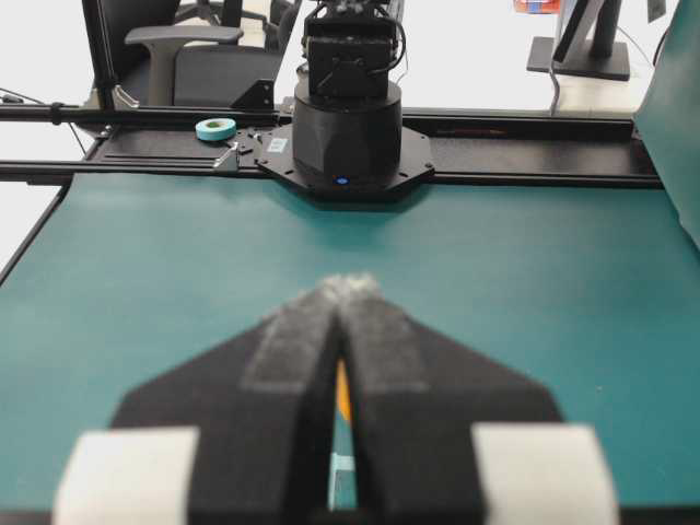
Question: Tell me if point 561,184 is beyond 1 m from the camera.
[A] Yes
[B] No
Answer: [B] No

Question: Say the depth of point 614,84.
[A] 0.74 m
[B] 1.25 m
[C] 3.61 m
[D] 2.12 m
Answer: [B] 1.25 m

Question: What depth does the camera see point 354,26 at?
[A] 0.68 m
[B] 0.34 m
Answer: [A] 0.68 m

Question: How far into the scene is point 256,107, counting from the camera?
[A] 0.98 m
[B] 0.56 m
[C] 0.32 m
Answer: [A] 0.98 m

